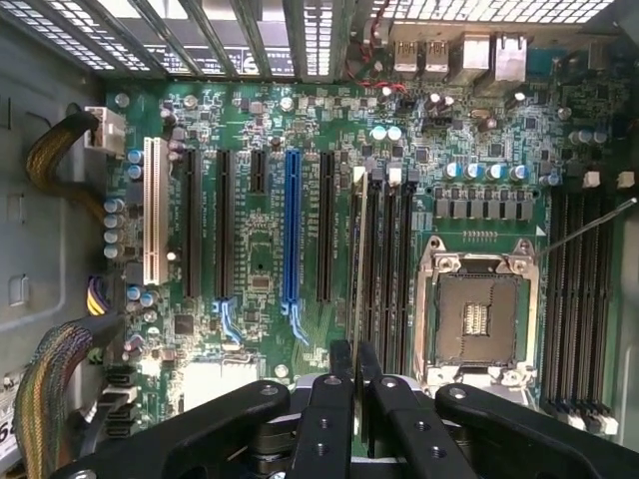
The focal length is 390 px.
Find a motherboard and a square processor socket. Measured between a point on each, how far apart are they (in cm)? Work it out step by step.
Motherboard: at (285, 220), depth ≈ 23.6 cm
Square processor socket: at (477, 303), depth ≈ 24.2 cm
Difference across the image ≈ 12.9 cm
Depth difference = 24.2 − 23.6 = 0.6 cm
Straight-line distance = √(difference across the image² + depth difference²) = √(12.9² + 0.6²) = 12.9 cm
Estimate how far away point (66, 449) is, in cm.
17.3
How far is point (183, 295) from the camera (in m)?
0.232
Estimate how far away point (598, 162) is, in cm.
23.9
